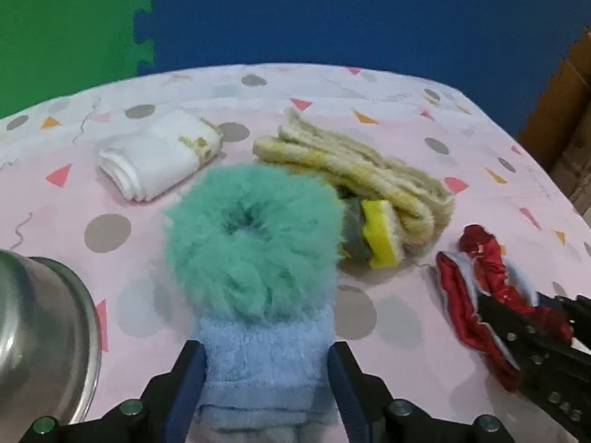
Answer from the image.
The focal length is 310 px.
Work out which of the folded light-blue towel located at (266,370) and the folded white cloth located at (160,159) is closer to the camera.
The folded light-blue towel
Which is the far one, the fluffy teal scrunchie located at (253,234) or the folded yellow-orange knit cloth located at (352,169)?
The folded yellow-orange knit cloth
How wide does the hand have to open to take the fluffy teal scrunchie located at (253,234)?
7.2 centimeters
Do you think the yellow sponge located at (379,234) or the upturned steel bowl located at (4,345) is closer to the camera?
The upturned steel bowl
